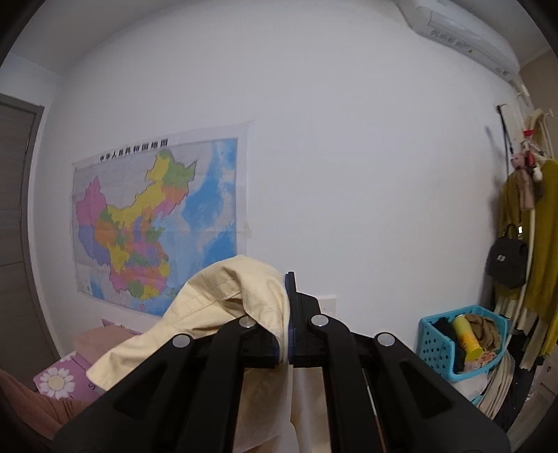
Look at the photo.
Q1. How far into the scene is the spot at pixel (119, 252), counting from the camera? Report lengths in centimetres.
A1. ~67.0 centimetres.

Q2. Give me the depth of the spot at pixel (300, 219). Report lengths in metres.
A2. ~0.606 metres.

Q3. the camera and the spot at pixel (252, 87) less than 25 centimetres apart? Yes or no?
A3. No.

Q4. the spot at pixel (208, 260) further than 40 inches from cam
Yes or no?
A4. No.

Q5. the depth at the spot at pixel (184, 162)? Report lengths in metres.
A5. ~0.620 metres.

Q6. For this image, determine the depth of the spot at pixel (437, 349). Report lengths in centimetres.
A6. ~47.0 centimetres.

